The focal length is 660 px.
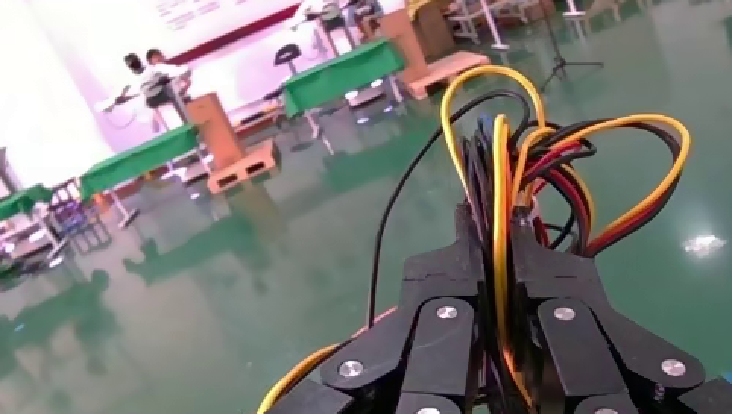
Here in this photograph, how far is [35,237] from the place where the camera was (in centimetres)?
690.1

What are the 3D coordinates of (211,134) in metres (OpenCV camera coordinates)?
(-1.349, -0.650, 6.152)

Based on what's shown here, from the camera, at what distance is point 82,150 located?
7665mm

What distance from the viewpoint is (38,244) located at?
22.523 ft

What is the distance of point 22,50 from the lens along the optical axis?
7.371 metres

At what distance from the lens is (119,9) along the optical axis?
770.7 cm

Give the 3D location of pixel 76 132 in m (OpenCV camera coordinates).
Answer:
(-3.097, -0.804, 7.620)

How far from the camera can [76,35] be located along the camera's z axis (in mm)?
7660

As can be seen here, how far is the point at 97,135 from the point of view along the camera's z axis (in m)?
7.691

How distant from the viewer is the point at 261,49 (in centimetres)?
807.5

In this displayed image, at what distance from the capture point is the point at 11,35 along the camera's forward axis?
7.333 metres

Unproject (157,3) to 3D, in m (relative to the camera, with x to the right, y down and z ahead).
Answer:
(-2.295, -2.274, 7.775)
